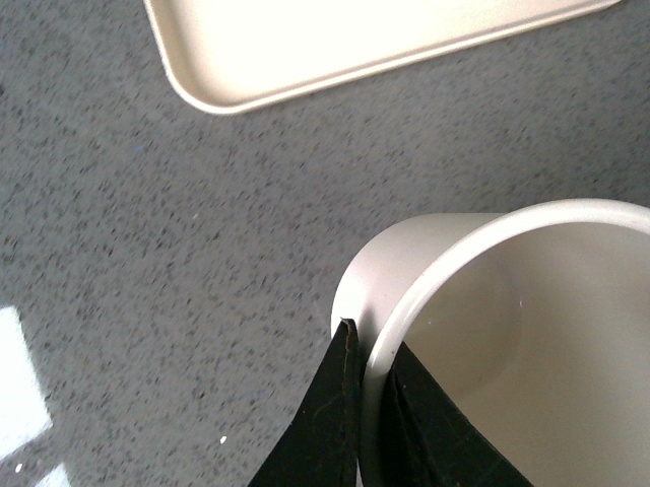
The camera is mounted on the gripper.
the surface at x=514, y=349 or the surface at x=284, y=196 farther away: the surface at x=284, y=196
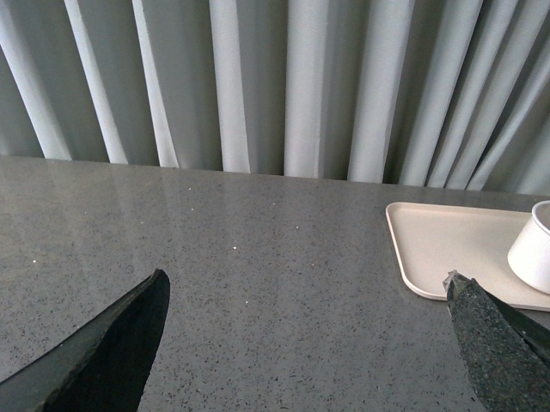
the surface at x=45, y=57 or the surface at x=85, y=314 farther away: the surface at x=45, y=57
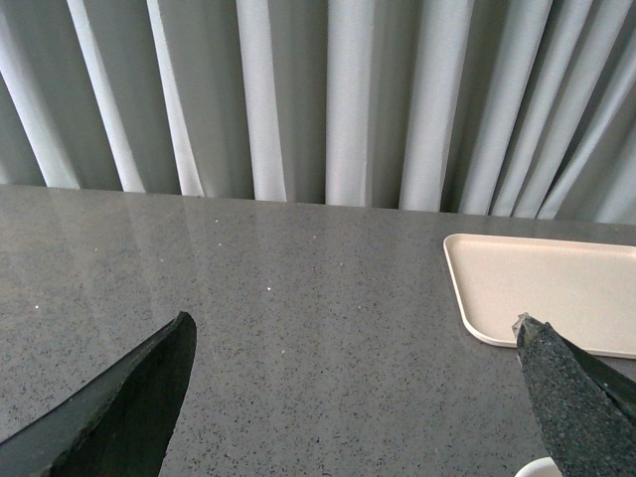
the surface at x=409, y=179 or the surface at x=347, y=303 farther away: the surface at x=409, y=179
